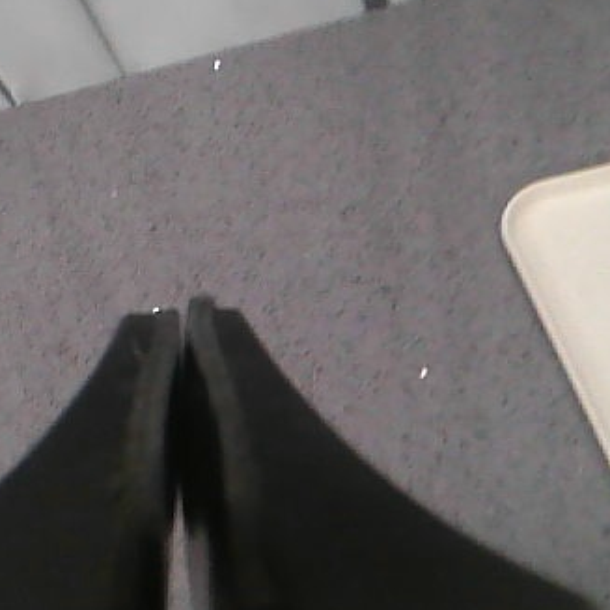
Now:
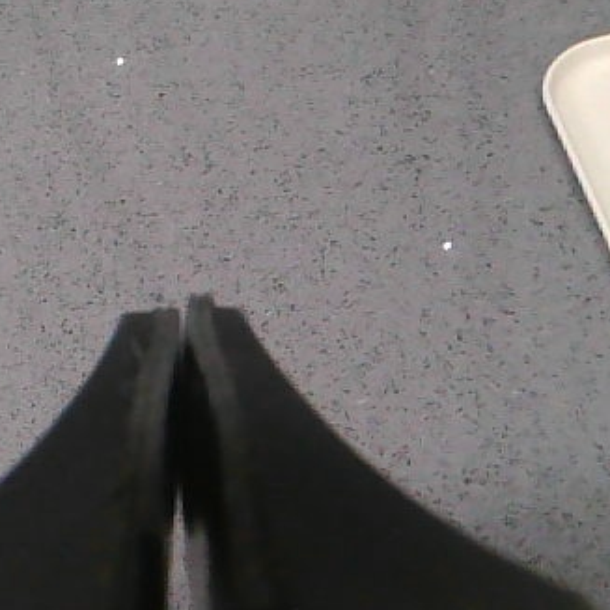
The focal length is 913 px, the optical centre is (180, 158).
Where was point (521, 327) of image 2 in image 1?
[494, 450]
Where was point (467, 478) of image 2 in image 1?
hidden
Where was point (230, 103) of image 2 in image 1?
[219, 235]
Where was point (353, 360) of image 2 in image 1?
hidden
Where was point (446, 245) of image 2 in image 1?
[423, 372]
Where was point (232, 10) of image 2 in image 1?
[218, 146]
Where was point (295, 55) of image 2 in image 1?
[278, 189]
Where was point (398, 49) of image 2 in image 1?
[371, 185]
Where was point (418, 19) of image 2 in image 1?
[388, 157]
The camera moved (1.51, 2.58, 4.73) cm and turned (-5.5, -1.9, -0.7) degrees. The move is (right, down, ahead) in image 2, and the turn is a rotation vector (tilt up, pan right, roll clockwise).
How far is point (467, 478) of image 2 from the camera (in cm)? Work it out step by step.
In image 1: hidden, so can't triangulate
Depth by eye ~ 36.9 cm
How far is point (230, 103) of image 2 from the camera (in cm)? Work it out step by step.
In image 1: (219, 235)
Lens distortion: small
With the camera's turn undone = (219, 235) rotated by (5.5, 1.9, 0.7) degrees = (249, 148)
Shift in y = 148 - 103 = 45 px
Pixels from centre = 148 - 158 = -10 px
Depth = (focal length * move down - pixels from centre * move ahead) / shift = (913 * 2.58 - (-10) * 4.73) / 45 = (2355.54 - (-47.3)) / 45 = 2402.84 / 45 = 53.4 cm
